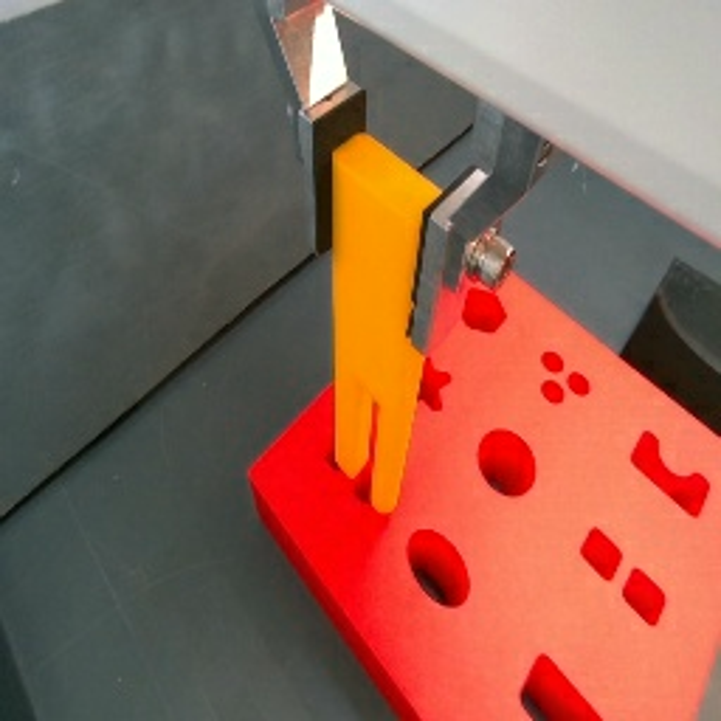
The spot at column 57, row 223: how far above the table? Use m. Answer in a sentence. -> Its height is 0.093 metres.
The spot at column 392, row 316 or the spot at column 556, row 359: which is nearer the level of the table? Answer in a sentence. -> The spot at column 556, row 359 is lower.
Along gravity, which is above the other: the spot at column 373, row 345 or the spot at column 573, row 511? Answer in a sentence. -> The spot at column 373, row 345 is higher.
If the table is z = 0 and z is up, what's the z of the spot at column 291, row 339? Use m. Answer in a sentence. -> Its height is 0.000 metres.
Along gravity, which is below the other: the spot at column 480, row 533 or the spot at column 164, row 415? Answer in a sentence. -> It's the spot at column 164, row 415.
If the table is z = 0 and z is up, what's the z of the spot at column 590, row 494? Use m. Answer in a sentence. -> It's 0.050 metres up.
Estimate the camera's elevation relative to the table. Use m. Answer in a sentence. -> The camera is at 0.291 metres.
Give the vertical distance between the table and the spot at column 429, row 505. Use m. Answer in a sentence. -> Its height is 0.050 metres.
